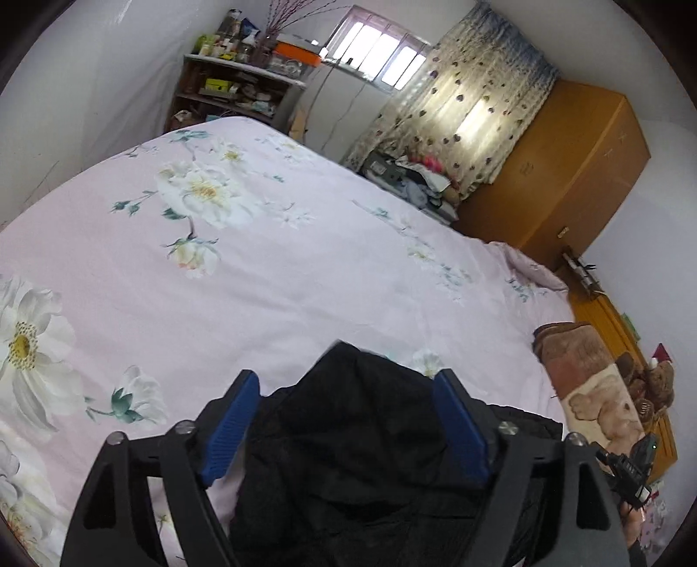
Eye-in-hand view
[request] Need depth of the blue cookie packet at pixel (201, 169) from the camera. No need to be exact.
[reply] I can't find the blue cookie packet in this picture.
